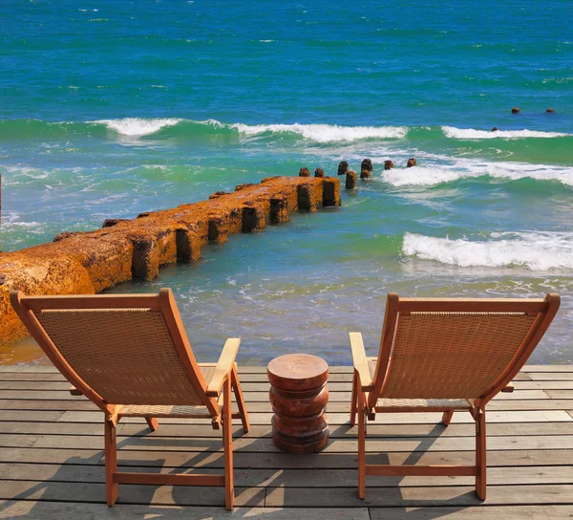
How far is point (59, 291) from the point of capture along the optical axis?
8102 mm

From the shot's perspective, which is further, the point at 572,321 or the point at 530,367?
the point at 572,321

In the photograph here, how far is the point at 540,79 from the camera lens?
1483 inches

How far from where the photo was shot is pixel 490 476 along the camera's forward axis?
3.97 meters

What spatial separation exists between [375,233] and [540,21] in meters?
56.2

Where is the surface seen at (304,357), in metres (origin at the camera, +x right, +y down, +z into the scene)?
(0.11, 0.61, 4.42)

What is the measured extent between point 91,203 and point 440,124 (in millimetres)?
17198

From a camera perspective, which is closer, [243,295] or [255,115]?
[243,295]

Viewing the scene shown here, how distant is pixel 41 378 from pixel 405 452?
2.89m

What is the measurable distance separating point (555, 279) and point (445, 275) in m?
1.51

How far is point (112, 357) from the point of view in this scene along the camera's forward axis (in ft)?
11.8

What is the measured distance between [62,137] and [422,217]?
1716 cm

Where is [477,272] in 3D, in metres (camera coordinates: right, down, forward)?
(2.80, 0.19, 10.27)

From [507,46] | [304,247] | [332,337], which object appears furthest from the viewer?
[507,46]

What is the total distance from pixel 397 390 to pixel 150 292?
6255mm

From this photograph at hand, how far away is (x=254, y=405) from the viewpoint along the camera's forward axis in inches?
194

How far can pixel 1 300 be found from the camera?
704 centimetres

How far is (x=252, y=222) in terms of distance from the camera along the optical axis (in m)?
12.6

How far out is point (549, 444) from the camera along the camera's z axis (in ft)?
14.1

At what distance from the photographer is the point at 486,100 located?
33156 mm

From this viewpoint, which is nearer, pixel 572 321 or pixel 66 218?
pixel 572 321

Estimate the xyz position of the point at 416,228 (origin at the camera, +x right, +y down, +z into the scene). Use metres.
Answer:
(2.52, -0.60, 13.52)

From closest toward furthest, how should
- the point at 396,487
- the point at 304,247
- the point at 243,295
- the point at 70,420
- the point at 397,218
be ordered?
the point at 396,487
the point at 70,420
the point at 243,295
the point at 304,247
the point at 397,218
